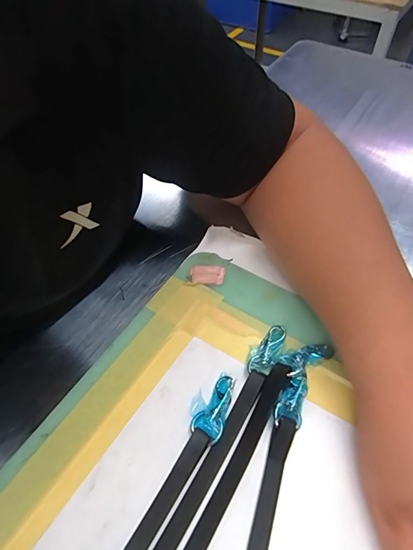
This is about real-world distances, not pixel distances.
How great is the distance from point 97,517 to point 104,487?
0.055 ft

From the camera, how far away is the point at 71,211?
0.266 m

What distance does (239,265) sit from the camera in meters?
0.343

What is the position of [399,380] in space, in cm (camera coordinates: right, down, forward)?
(11.5, 6.3, 21.3)

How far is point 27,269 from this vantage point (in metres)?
0.259

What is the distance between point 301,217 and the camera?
0.289 metres

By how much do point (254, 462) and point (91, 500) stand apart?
4.37 inches

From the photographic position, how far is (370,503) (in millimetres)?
214

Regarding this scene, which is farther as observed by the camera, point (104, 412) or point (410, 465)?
point (104, 412)

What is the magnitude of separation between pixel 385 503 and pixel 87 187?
0.274m

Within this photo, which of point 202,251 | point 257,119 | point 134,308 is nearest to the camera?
point 257,119

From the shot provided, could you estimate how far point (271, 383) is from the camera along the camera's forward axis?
0.865 ft

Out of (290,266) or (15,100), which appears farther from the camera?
(290,266)

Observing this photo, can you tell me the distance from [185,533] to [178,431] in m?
0.060

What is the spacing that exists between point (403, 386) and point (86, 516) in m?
0.214

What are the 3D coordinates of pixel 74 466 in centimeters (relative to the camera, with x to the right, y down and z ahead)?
(-9.2, 13.4, 24.8)

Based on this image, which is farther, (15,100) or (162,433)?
(162,433)

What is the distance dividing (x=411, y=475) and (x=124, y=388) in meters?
0.194

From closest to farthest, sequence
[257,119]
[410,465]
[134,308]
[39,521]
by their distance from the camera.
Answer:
1. [410,465]
2. [39,521]
3. [257,119]
4. [134,308]

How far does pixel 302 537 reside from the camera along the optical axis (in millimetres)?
218

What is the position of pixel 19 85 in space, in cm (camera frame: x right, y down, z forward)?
(-10.6, -10.7, 20.1)

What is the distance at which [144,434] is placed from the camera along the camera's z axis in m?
0.257

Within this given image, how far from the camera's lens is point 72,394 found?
0.900 ft
